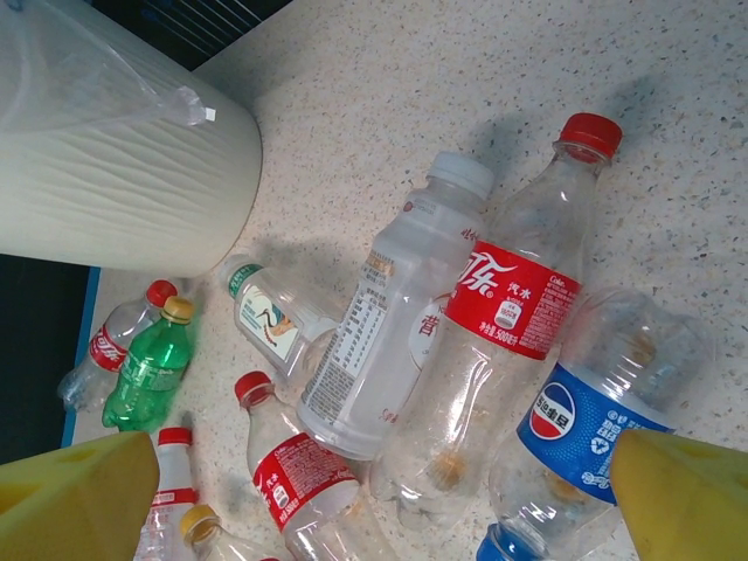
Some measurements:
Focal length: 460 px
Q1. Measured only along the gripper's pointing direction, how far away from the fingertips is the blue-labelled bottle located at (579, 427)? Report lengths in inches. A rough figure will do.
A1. 3

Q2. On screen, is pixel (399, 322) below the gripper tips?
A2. no

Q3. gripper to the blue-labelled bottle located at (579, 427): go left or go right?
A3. right

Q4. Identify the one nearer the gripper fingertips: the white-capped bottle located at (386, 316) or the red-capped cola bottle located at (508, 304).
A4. red-capped cola bottle

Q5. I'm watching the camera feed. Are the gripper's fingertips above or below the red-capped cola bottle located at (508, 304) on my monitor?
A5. below

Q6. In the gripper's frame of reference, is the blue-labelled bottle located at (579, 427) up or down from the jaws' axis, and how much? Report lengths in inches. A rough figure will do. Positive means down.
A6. 3

